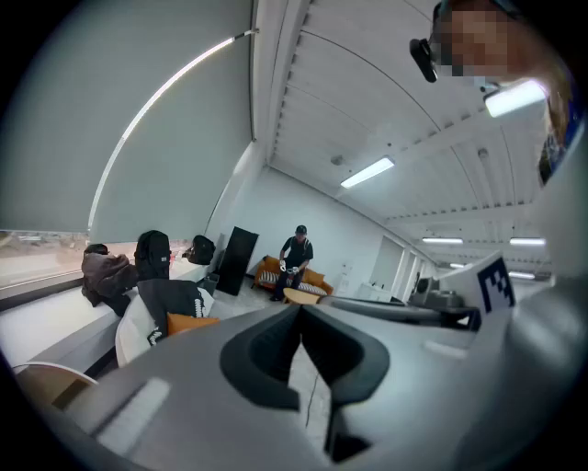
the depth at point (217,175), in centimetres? approx. 159.2 cm
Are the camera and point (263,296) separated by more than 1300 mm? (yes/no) yes
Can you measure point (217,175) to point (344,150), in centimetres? approx. 207.2 cm
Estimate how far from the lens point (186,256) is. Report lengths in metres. approx. 1.551 m
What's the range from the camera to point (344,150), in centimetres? approx. 211.1 cm
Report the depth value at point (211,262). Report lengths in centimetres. approx. 211.0 cm
